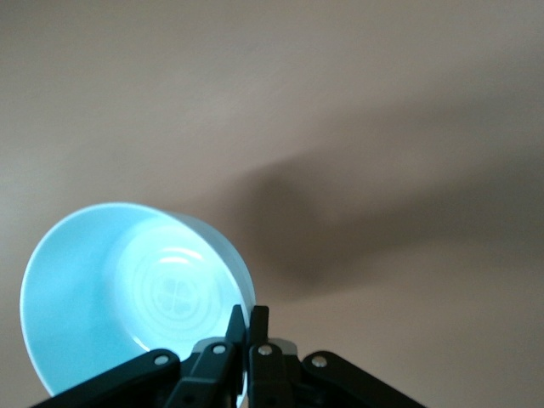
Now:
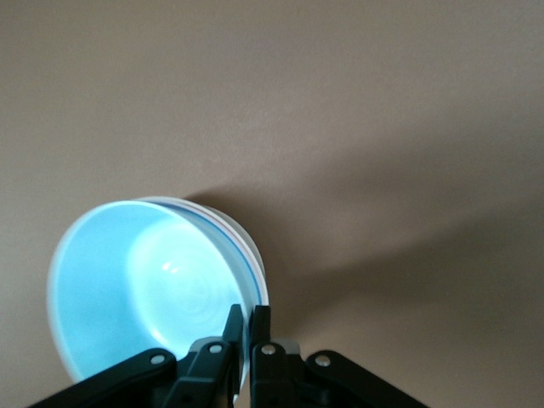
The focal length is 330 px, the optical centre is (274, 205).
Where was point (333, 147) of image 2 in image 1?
[223, 200]
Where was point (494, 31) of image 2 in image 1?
[330, 134]
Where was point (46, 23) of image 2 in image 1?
[17, 84]
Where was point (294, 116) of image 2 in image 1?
[196, 176]
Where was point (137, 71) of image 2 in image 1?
[87, 129]
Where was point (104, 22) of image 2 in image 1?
[61, 89]
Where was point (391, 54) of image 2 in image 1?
[261, 141]
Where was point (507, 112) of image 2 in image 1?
[337, 191]
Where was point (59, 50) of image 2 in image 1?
[29, 106]
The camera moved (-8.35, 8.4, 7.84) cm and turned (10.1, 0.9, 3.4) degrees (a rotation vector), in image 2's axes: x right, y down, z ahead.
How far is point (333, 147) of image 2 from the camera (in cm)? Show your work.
In image 1: (223, 200)
Lens distortion: small
Without the rotation = (223, 200) rotated by (-10.1, -0.9, -3.4) degrees = (218, 262)
Parallax in x = 218 − 333 = -115 px
Pixels from centre = 218 − 274 = -56 px
Depth = (focal length × move right − pixels from centre × move ahead) / parallax = (330 × (-8.35) − (-56) × 7.84) / (-115) = (-2755.5 − (-439.04)) / (-115) = -2316.46 / (-115) = 20.1 cm
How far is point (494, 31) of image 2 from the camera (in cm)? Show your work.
In image 1: (330, 134)
Lens distortion: small
Without the rotation = (330, 134) rotated by (-10.1, -0.9, -3.4) degrees = (321, 190)
Parallax in x = 321 − 494 = -173 px
Pixels from centre = 321 − 274 = 47 px
Depth = (focal length × move right − pixels from centre × move ahead) / parallax = (330 × (-8.35) − 47 × 7.84) / (-173) = (-2755.5 − 368.48) / (-173) = -3123.98 / (-173) = 18.1 cm
